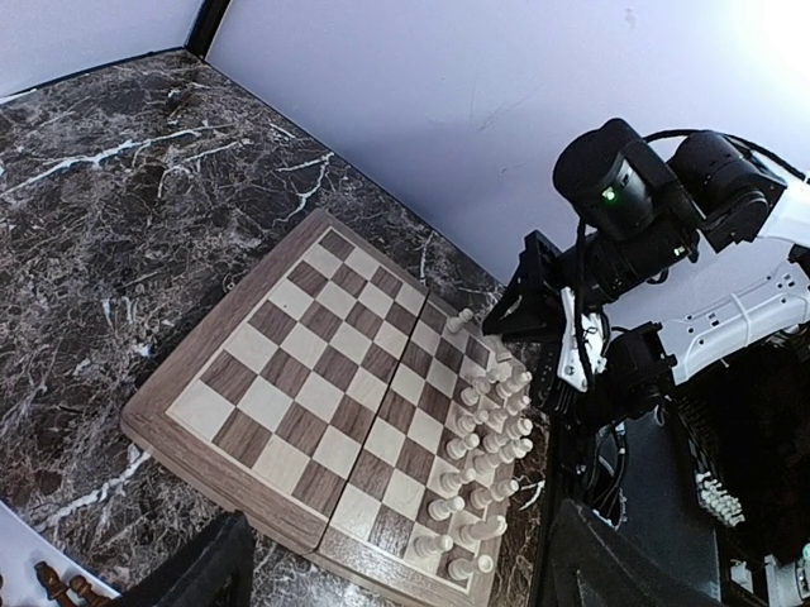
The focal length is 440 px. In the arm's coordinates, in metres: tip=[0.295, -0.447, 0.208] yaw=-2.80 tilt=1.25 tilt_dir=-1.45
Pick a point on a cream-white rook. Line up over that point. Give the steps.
Cream-white rook: at (425, 546)
Spot straight below the gripper: (227, 585)
Gap right in the image ≈ 0.124 m
Gap up in the image ≈ 0.041 m
Image right, in the arm's axes = (cos(yaw), sin(yaw)) = (cos(-2.80), sin(-2.80)) = (-0.942, -0.335)
Image up, in the arm's axes = (-sin(yaw), cos(yaw)) = (0.335, -0.942)
Move = gap right × image right + gap up × image up = 0.124 × (-0.942, -0.335) + 0.041 × (0.335, -0.942) = (-0.103, -0.080) m
Goal = tip + move = (0.295, -0.447) + (-0.103, -0.080) = (0.192, -0.527) m
Distance to move = √((-0.103)² + (-0.080)²) = 0.130 m
Lined up to begin with (within 0.02 m)? 0.130 ≥ 0.02, so no
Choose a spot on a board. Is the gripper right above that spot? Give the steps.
Board: at (305, 407)
Spot straight below the gripper: (227, 585)
Gap right in the image ≈ 0.029 m
Gap up in the image ≈ 0.126 m
Image right, in the arm's axes = (cos(yaw), sin(yaw)) = (cos(-2.80), sin(-2.80)) = (-0.942, -0.335)
Image up, in the arm's axes = (-sin(yaw), cos(yaw)) = (0.335, -0.942)
Move = gap right × image right + gap up × image up = 0.029 × (-0.942, -0.335) + 0.126 × (0.335, -0.942) = (0.015, -0.128) m
Goal = tip + move = (0.295, -0.447) + (0.015, -0.128) = (0.310, -0.575) m
Distance to move = √(0.015² + (-0.128)²) = 0.129 m
Lined up (within 0.02 m)? 0.129 ≥ 0.02, so no
